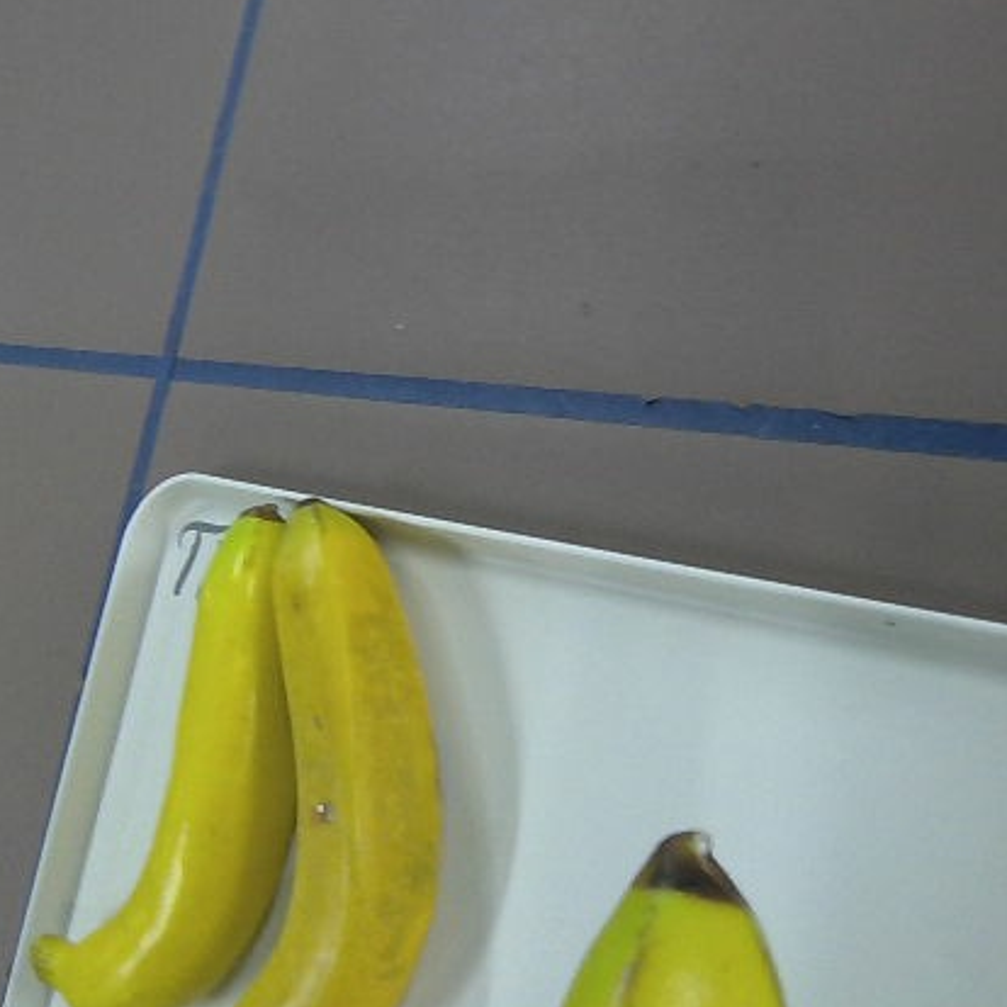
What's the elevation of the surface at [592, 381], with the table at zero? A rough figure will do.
It's 0 cm up.
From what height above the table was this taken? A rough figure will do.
The camera is at 30 cm.
